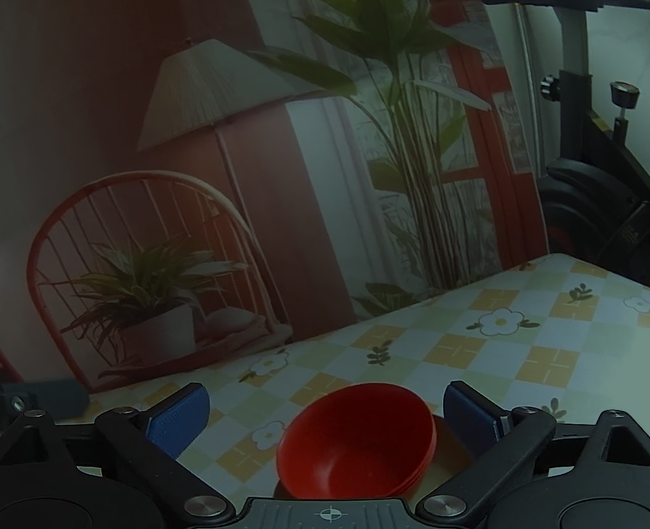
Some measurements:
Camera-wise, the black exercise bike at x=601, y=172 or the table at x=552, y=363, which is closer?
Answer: the table
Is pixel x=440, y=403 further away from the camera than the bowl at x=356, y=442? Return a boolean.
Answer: true
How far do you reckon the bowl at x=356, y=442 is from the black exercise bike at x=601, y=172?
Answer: 25.3 inches
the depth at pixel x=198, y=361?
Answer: 26.7 inches
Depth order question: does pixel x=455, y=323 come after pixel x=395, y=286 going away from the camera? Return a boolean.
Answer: false
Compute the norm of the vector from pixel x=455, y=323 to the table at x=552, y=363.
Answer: 5.8 inches
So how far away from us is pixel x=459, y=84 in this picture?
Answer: 23.9 inches
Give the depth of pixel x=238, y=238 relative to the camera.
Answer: 24.9 inches
